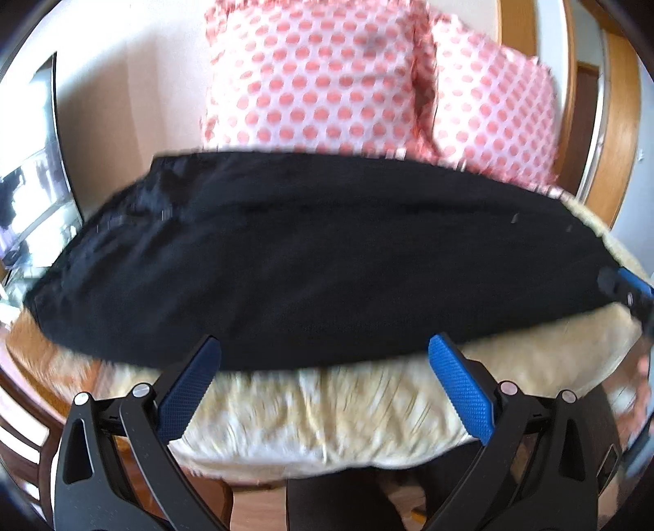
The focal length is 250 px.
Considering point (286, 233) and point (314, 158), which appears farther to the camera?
point (314, 158)

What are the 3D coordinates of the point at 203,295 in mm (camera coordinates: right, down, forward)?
(-91, 22, 172)

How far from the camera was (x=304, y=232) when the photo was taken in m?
0.241

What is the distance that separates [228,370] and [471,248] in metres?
0.245

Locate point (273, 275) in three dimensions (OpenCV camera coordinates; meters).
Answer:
(-0.041, 0.007, 0.194)

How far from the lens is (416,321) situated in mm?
165

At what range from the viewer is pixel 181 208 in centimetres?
26.0

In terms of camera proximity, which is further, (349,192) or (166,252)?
(349,192)

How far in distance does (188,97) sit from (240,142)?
0.257 meters

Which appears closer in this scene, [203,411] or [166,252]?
[203,411]

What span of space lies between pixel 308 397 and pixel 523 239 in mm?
310

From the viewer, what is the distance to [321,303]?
17.5 centimetres

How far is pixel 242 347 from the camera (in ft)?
0.472

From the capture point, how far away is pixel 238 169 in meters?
0.360

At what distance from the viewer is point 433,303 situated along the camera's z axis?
6.95 inches

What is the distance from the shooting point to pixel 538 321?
158mm

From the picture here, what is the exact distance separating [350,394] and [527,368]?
0.136 meters
